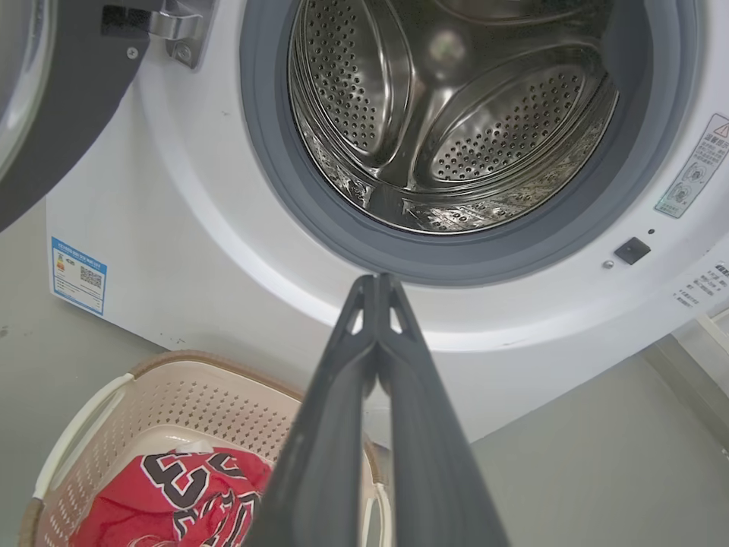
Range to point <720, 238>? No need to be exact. Its depth is about 283 millimetres.
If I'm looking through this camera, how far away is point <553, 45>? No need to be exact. It's roughly 550 millimetres from the lens.
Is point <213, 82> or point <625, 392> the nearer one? The closer one is point <213, 82>.
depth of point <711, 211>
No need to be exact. I'd say 284 millimetres.
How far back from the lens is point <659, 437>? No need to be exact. That's 1045 millimetres.
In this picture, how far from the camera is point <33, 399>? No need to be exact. Somewhere near 446 millimetres.
